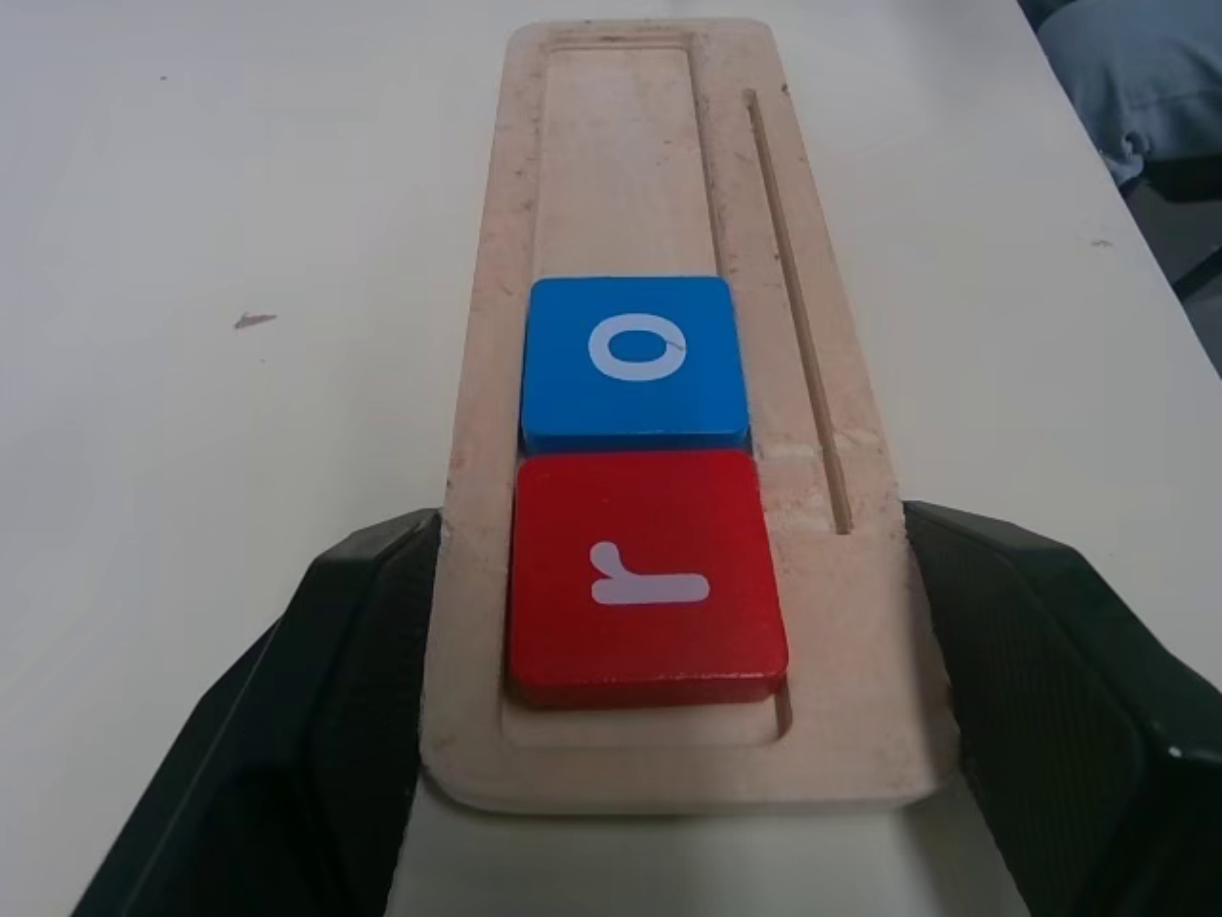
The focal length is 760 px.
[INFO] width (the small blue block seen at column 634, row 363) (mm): 31
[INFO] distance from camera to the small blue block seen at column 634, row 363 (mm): 109
